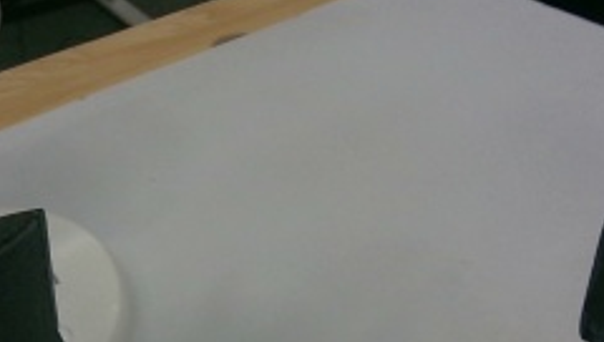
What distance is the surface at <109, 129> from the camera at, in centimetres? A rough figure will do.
34 centimetres

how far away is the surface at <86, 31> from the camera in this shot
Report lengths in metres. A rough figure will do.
1.59 metres

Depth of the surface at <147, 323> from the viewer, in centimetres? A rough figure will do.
24 centimetres

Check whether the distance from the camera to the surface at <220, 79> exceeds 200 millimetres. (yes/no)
Yes

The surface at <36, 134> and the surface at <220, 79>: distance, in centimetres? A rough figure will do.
13 centimetres

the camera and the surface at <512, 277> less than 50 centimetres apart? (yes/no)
Yes

